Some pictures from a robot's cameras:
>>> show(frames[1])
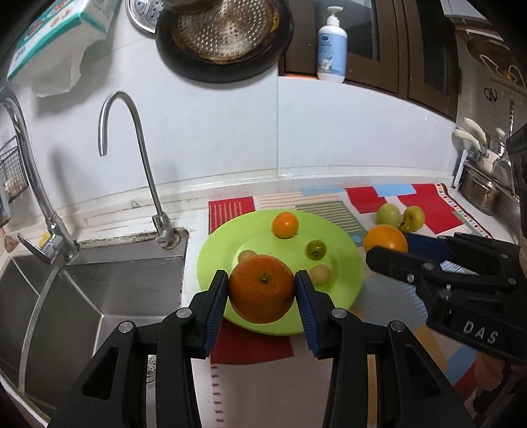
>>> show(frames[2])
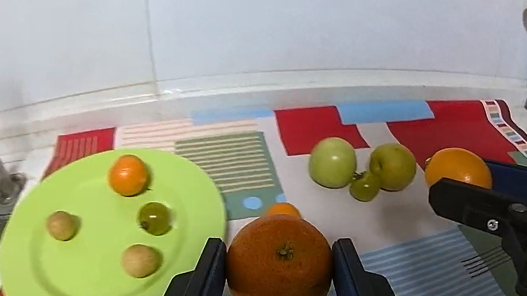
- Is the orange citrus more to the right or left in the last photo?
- Right.
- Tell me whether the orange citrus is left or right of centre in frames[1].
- Right.
